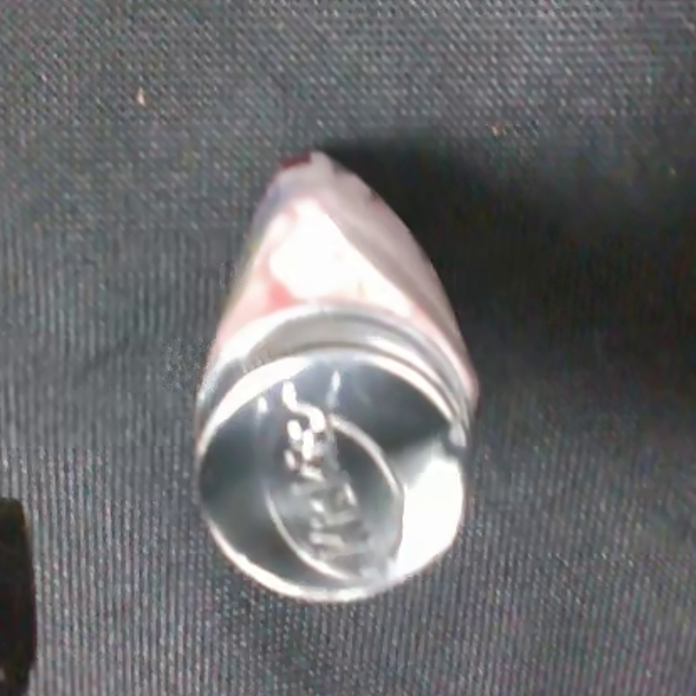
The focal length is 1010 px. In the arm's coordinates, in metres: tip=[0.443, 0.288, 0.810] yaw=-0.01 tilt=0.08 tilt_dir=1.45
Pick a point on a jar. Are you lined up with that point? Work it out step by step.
Jar: at (334, 415)
Where the gripper would land: (360, 566)
Gap right in the image ≈ -0.003 m
Gap up in the image ≈ 0.022 m
Image right, in the arm's axes = (cos(yaw), sin(yaw)) = (cos(-0.01), sin(-0.01)) = (1.000, -0.010)
Image up, in the arm's axes = (-sin(yaw), cos(yaw)) = (0.010, 1.000)
Move = gap right × image right + gap up × image up = -0.003 × (1.000, -0.010) + 0.022 × (0.010, 1.000) = (-0.003, 0.022) m
New position = tip + move = (0.443, 0.288) + (-0.003, 0.022) = (0.440, 0.310) m
Distance to move = √((-0.003)² + 0.022²) = 0.022 m
Lined up (within 0.02 m)? 0.022 ≥ 0.02, so no
